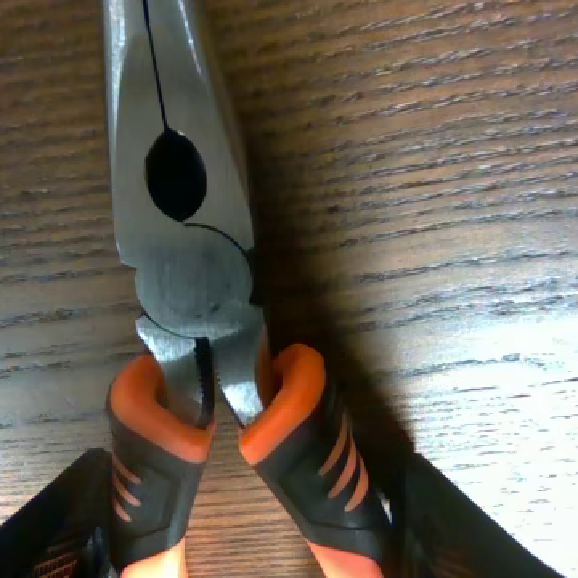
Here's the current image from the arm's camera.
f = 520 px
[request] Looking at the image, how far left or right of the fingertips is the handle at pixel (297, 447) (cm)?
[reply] My estimate is 0.7 cm to the right.
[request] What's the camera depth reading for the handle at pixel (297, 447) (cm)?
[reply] 7.8 cm or so.
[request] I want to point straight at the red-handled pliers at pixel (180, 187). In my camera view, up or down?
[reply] The gripper should go up.
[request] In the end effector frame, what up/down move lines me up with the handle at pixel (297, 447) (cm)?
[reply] Jog 1.7 cm up.
